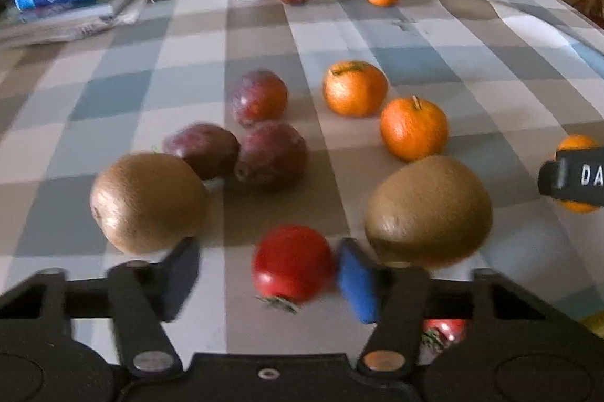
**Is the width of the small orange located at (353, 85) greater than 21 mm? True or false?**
true

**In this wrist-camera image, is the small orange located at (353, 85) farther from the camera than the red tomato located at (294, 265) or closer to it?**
farther

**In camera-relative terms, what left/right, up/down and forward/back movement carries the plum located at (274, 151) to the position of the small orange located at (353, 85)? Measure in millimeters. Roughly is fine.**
right 50 mm, up 42 mm, forward 43 mm

